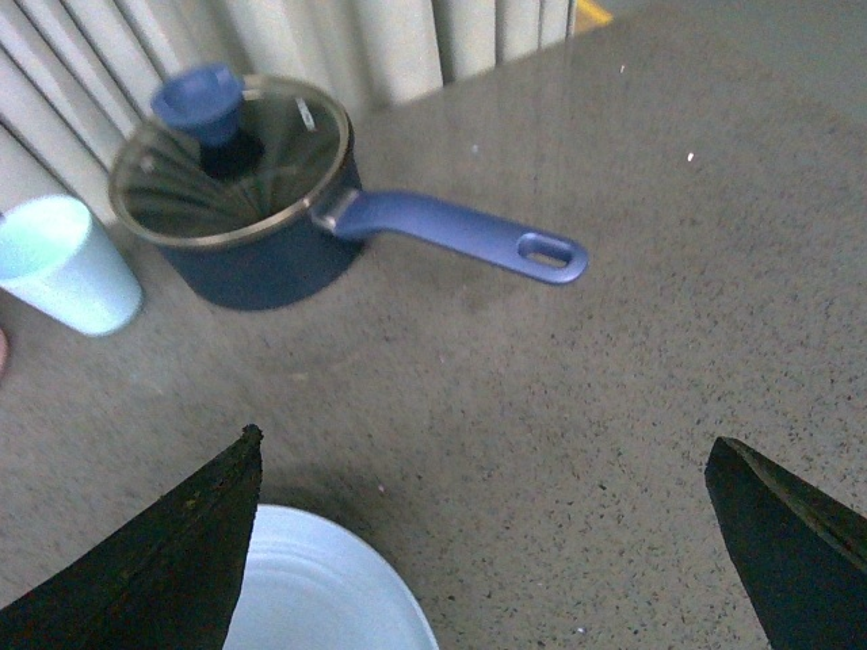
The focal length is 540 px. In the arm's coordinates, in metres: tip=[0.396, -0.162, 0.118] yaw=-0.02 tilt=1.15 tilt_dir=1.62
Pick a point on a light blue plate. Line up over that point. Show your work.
Light blue plate: pixel (319, 596)
Spot straight below the gripper: (508, 620)
Gap right in the picture ≈ -0.098 m
Gap up in the picture ≈ 0.009 m
Picture right, in the arm's axes = (cos(yaw), sin(yaw)) = (cos(-0.02), sin(-0.02)) = (1.000, -0.020)
Picture up, in the arm's axes = (-sin(yaw), cos(yaw)) = (0.020, 1.000)
Move = gap right × picture right + gap up × picture up = -0.098 × (1.000, -0.020) + 0.009 × (0.020, 1.000) = (-0.098, 0.011) m
Goal = tip + move = (0.396, -0.162) + (-0.098, 0.011) = (0.298, -0.151) m
Length of the move = √((-0.098)² + 0.011²) = 0.099 m
Lined up before moving (within 0.02 m)? 0.099 ≥ 0.02, so no
